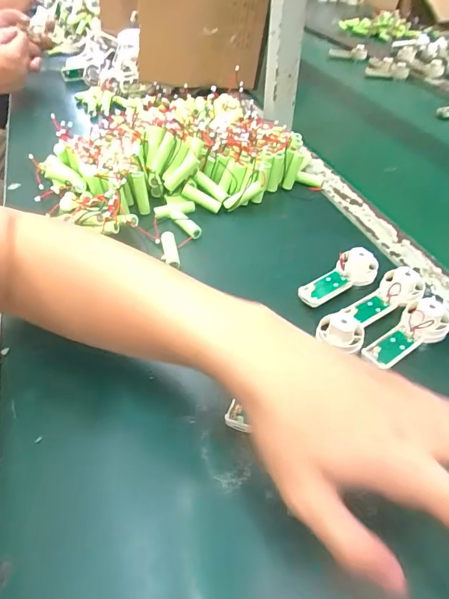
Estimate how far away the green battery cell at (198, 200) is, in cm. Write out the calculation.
Endpoints: (182, 188), (219, 210)
Physical span ≈ 5.2 cm
Span in pixels = √((219 − 182)² + (210 − 188)²) = 43 px
Focal length ≈ 420 px
Depth = focal length × physical span / span in pixels = 420 × 5.2 / 43 = 50.8 cm
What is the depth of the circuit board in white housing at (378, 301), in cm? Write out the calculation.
Endpoints: (344, 312), (418, 273)
Physical span ≈ 7.9 cm
Span in pixels = √((418 − 344)² + (312 − 273)²) = 84 px
Depth = focal length × physical span / span in pixels = 420 × 7.9 / 84 = 39.5 cm
